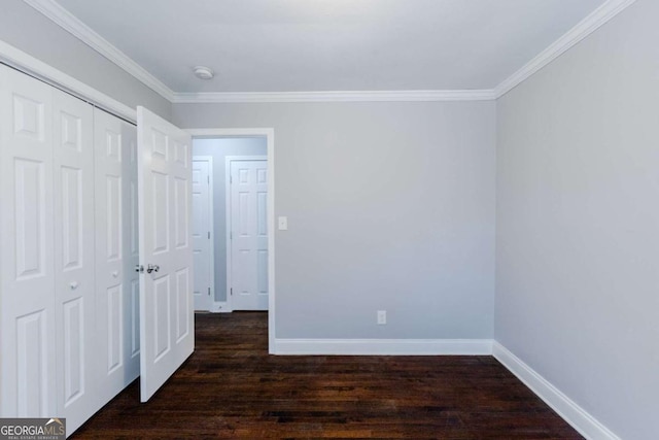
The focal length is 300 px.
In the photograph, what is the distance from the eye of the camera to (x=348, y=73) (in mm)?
2342

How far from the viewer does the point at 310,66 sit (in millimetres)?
2230

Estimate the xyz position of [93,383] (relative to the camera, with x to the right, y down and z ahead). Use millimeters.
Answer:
(-1493, 1035, 1875)

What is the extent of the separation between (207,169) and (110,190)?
6.76ft

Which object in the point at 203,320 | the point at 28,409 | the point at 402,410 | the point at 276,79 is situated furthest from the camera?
the point at 203,320

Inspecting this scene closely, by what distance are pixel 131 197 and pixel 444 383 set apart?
9.03ft

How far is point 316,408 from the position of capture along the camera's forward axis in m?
1.99

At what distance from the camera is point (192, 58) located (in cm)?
212

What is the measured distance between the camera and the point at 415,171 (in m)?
2.73

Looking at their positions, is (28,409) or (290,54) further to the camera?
(290,54)

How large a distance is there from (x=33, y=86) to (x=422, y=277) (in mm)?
2917

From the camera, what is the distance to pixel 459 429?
5.92 feet

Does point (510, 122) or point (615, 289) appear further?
point (510, 122)

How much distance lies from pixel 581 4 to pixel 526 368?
2.39 meters

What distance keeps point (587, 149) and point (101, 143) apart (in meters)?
2.99

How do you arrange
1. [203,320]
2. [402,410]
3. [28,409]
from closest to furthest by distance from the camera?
[28,409] < [402,410] < [203,320]

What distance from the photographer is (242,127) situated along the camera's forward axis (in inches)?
108

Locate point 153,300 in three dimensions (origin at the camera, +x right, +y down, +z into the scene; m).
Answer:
(-1.27, 0.58, 2.14)

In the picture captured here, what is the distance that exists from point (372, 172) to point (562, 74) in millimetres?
1472

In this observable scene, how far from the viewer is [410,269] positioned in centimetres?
275

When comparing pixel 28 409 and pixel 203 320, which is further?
pixel 203 320

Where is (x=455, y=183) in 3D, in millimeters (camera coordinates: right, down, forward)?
(1159, -331, 2727)

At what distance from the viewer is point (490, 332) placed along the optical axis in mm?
2754
